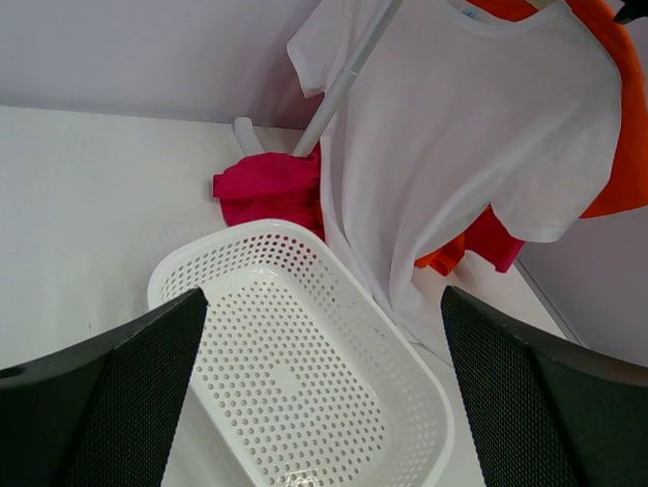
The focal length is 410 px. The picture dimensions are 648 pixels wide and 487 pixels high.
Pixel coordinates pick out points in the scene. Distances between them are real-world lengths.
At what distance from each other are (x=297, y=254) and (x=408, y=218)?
0.17 metres

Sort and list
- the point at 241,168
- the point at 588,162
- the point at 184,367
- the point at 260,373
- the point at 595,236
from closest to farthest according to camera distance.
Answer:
1. the point at 184,367
2. the point at 588,162
3. the point at 260,373
4. the point at 241,168
5. the point at 595,236

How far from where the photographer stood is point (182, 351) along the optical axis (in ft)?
0.41

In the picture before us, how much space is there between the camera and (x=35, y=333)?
0.41 meters

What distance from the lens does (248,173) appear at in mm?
613

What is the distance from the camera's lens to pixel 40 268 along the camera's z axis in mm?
456

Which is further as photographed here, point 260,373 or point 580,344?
point 580,344

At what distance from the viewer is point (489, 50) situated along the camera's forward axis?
478mm

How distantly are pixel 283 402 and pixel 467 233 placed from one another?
18.81 inches

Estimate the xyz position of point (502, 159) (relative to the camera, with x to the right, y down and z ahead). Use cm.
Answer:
(20.8, -9.8, 46.8)

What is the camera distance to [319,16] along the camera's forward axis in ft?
2.05

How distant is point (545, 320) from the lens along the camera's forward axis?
30.78 inches

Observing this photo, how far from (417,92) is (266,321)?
367 mm

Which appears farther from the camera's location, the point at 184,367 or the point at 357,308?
the point at 357,308

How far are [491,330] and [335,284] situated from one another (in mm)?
436

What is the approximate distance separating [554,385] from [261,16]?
2.304 ft

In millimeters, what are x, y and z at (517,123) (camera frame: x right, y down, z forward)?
(220, -136, 458)

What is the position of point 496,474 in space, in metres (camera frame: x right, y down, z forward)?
(0.044, 0.059, 0.102)

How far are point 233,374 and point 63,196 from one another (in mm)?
323

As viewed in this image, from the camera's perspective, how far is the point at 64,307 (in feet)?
1.45

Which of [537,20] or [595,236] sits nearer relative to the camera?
[537,20]

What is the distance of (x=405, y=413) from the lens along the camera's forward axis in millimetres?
498

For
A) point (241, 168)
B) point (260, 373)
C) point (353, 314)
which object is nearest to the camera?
point (260, 373)
